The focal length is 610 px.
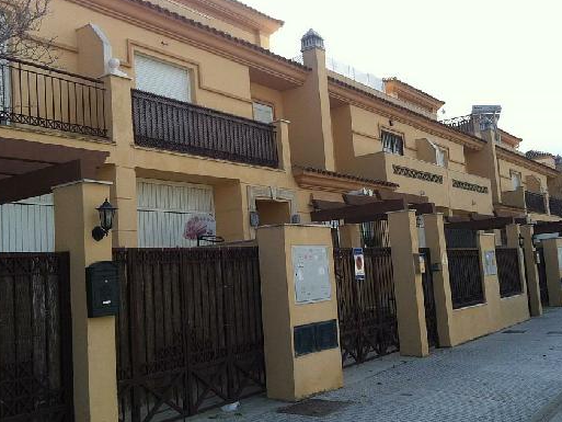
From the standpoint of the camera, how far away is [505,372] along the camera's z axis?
381 inches

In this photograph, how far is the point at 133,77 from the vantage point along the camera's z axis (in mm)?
11780

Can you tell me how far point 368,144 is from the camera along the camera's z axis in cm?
1872

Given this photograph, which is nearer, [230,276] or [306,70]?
[230,276]

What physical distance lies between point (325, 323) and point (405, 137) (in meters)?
13.0

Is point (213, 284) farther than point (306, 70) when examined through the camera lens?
No

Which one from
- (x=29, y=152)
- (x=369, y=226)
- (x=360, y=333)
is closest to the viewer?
(x=29, y=152)

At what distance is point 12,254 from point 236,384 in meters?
3.77

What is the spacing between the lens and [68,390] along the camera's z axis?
590cm

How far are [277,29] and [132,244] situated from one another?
11.9 metres

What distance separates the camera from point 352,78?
20.6 metres

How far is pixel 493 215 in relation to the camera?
24.6 m

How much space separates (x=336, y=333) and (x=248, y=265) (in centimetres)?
176

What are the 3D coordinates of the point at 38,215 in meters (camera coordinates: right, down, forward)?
(-3.86, 0.07, 9.78)

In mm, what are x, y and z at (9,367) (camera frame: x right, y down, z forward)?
(-2450, 1413, 5554)

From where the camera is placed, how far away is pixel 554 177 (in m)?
35.8

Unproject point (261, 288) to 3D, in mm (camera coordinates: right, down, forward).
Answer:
(-280, 1111, 8700)

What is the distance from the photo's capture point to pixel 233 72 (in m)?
14.0

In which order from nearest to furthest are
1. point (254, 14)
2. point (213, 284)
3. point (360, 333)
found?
point (213, 284), point (360, 333), point (254, 14)

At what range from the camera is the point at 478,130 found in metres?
27.1

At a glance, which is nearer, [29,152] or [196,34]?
[29,152]

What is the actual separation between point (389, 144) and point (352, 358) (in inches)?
420

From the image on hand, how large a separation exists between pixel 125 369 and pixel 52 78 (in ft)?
17.4
